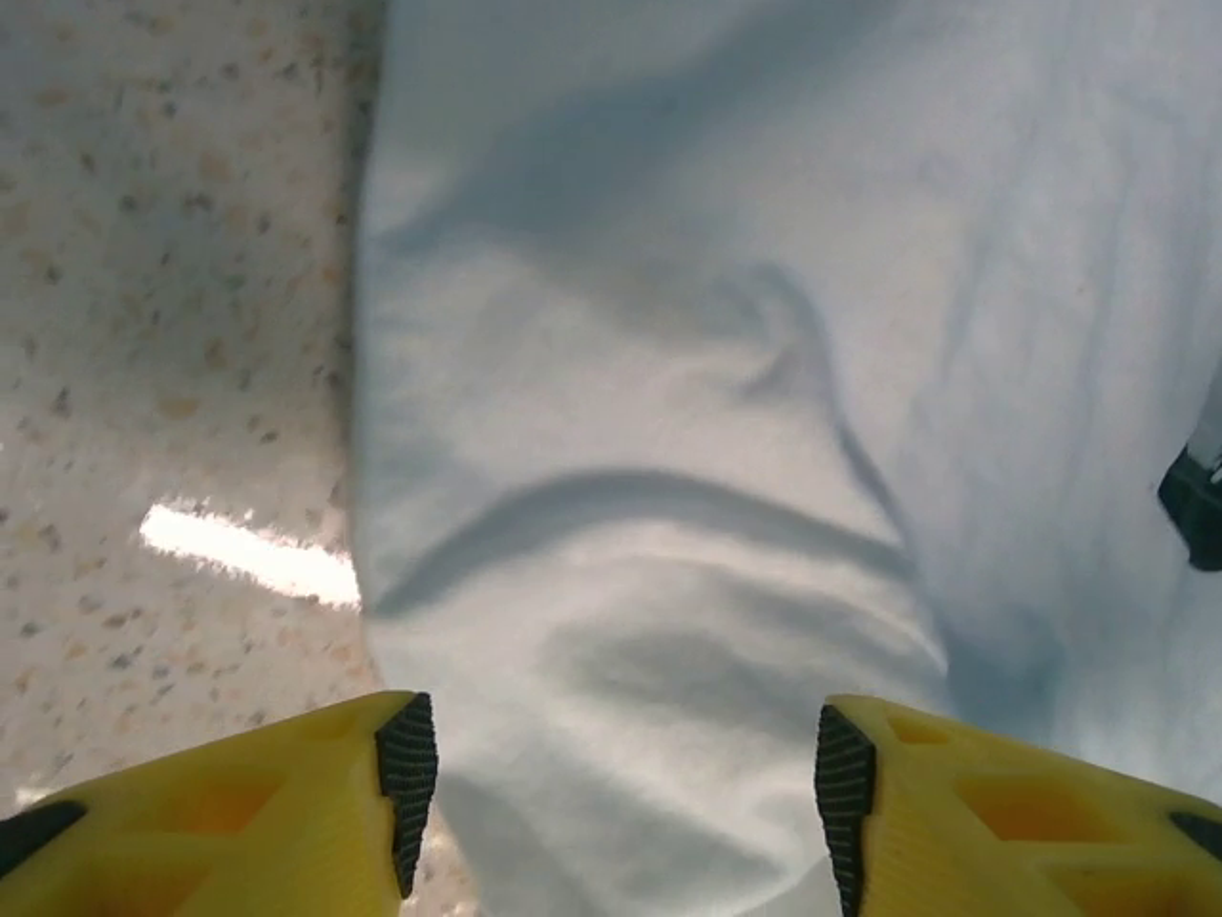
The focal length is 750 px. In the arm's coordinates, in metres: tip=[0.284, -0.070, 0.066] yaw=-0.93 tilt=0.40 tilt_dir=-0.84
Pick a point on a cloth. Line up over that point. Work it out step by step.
Cloth: pixel (791, 323)
Spot straight below the gripper: (507, 526)
Error right in the image ~ 0.057 m
Error up in the image ~ 0.033 m
Image right, in the arm's axes = (cos(yaw), sin(yaw)) = (cos(-0.93), sin(-0.93)) = (0.598, -0.802)
Image up, in the arm's axes = (-sin(yaw), cos(yaw)) = (0.802, 0.598)
Move = error right * image right + error up * image up = 0.057 * (0.598, -0.802) + 0.033 * (0.802, 0.598) = (0.061, -0.026) m
Goal = tip + move = (0.284, -0.070) + (0.061, -0.026) = (0.345, -0.096) m
Length of the move = sqrt(0.061**2 + (-0.026)**2) = 0.066 m
Lined up before the move (within 0.02 m)? 0.066 >= 0.02, so no
